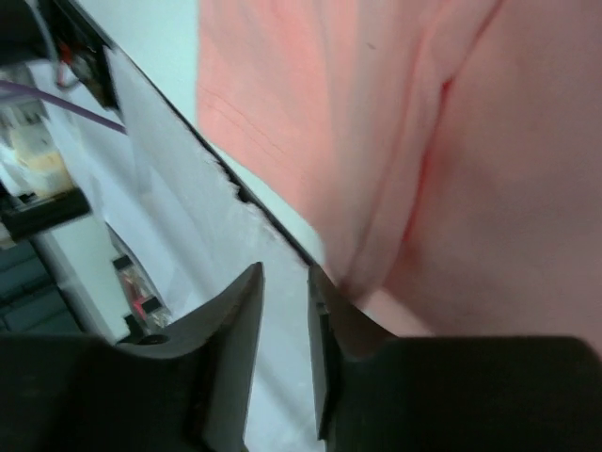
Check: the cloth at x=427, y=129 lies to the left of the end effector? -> no
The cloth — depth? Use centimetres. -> about 10 cm
